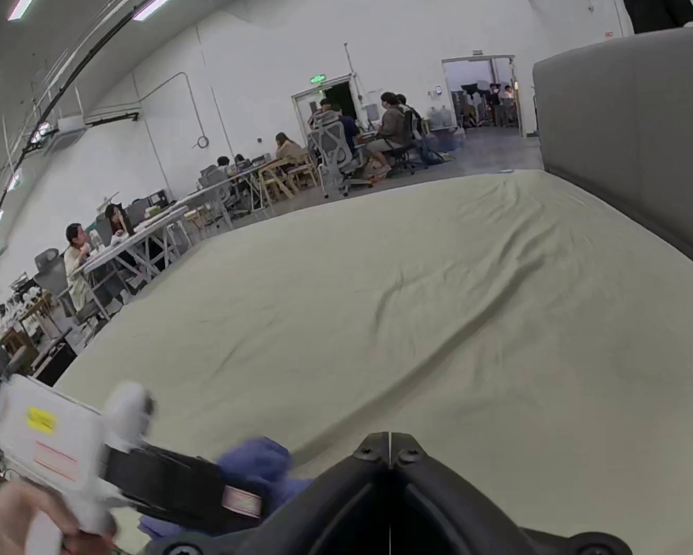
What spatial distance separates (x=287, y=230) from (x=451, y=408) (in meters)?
1.094

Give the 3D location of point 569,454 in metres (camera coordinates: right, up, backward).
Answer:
(0.222, -0.177, -0.206)

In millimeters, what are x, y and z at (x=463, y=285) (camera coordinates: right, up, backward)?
(217, -13, -527)

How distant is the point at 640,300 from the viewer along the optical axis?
1.063 feet

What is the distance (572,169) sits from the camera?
852 millimetres

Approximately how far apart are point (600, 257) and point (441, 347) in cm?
40.8

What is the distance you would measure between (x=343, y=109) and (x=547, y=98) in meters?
6.367

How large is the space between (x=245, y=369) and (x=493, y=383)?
1.359ft

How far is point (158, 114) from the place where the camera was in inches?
262.98

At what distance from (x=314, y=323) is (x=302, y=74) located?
7337 mm

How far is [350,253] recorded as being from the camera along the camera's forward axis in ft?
2.709

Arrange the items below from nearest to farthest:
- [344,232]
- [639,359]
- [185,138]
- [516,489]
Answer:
1. [516,489]
2. [639,359]
3. [344,232]
4. [185,138]

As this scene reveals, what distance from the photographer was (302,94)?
623.6cm

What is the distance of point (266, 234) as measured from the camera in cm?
132.5

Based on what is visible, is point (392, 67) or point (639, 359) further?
point (392, 67)

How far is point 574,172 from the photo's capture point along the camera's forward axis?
33.38 inches

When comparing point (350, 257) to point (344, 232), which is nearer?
point (350, 257)

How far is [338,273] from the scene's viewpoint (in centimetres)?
73.4

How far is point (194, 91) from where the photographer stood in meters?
6.333

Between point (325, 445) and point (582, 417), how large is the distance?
30.8cm

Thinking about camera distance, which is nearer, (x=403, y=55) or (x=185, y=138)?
(x=403, y=55)

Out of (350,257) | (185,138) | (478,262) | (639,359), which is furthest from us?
(185,138)

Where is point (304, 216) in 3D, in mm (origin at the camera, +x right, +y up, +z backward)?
(-203, 287, -1396)
